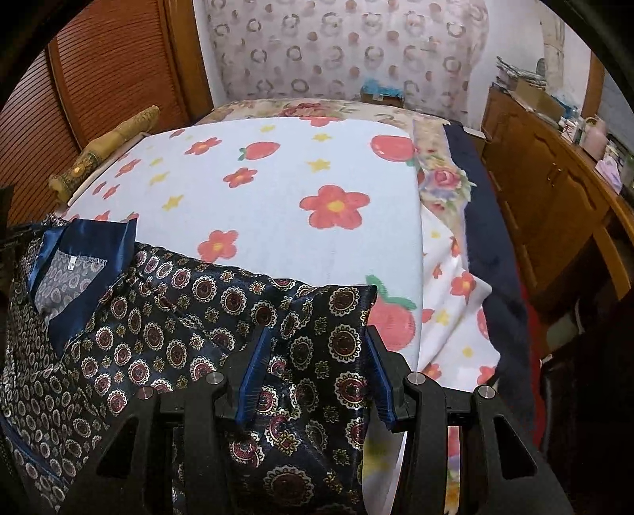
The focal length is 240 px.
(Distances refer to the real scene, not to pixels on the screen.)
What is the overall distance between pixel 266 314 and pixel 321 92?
6.718ft

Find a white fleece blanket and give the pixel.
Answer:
[300,237]

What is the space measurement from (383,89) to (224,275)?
6.207 feet

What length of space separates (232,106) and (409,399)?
161.5 cm

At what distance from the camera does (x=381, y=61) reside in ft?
4.189

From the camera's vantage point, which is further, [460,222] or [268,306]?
[460,222]

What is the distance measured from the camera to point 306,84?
5.123 feet

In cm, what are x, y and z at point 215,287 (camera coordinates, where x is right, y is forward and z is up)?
(-6.5, 14.8, -1.2)

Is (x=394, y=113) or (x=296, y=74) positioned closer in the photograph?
(x=394, y=113)

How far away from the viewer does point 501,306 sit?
0.409 metres

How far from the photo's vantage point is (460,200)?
0.583m

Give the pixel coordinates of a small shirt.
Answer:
(166, 340)

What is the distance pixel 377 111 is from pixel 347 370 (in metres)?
1.301

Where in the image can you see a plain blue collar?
(94, 253)

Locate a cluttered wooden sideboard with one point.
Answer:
(555, 190)

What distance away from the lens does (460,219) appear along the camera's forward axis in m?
0.543

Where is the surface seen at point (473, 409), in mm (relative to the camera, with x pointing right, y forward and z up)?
(52, 60, -47)

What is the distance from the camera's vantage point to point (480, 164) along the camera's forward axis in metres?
0.738

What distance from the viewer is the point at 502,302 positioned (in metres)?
0.415

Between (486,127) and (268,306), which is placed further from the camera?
(486,127)

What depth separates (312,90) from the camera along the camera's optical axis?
160.1cm
